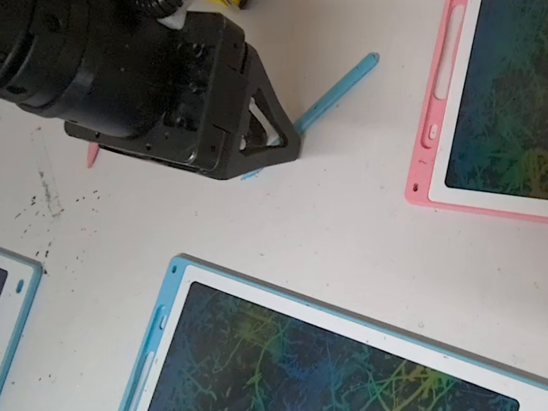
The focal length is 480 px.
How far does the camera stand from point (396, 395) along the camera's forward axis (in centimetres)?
24.9

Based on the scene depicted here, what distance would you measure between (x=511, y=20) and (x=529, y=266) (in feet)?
0.463

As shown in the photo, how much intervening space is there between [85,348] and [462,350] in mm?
277

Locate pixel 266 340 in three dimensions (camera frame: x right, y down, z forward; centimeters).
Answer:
(-0.3, 7.9, 30.5)

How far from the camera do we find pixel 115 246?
402mm

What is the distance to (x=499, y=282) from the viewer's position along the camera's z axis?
9.36 inches

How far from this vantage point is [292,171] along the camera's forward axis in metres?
0.336

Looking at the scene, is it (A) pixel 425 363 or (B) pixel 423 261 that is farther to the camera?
(B) pixel 423 261

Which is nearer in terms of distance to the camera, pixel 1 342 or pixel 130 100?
pixel 130 100

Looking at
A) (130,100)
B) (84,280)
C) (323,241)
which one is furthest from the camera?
(84,280)

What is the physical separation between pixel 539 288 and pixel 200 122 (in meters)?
0.188

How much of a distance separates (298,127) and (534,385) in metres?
0.216

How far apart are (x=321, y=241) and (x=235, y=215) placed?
70mm

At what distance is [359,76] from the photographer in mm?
326

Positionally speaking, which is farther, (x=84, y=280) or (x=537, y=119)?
(x=84, y=280)

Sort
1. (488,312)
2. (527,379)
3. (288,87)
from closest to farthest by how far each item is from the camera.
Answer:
(527,379) → (488,312) → (288,87)

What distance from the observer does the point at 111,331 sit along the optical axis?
38.2cm

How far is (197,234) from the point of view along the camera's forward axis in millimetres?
364

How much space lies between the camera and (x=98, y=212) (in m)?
0.422

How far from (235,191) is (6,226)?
0.722 feet

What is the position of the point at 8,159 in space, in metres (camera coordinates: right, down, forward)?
(-0.209, -0.030, 0.499)

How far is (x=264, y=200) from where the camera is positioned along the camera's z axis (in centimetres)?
34.1

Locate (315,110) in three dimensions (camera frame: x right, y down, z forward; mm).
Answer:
(31, -58, 337)
